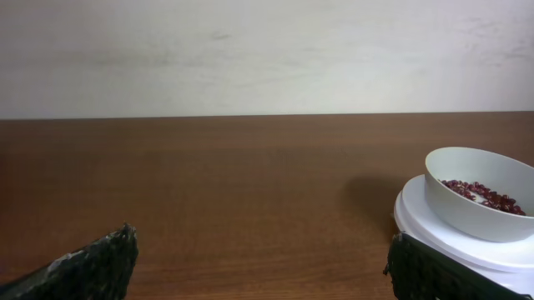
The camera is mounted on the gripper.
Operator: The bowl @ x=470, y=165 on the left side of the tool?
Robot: no
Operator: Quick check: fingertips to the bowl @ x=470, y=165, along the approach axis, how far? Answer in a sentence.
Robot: Measured along the approach axis, the fingertips are short of the bowl @ x=470, y=165 by 213 millimeters.
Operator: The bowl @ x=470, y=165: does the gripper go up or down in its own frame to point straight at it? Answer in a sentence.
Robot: In the end effector's frame, the vertical direction toward the bowl @ x=470, y=165 is down.
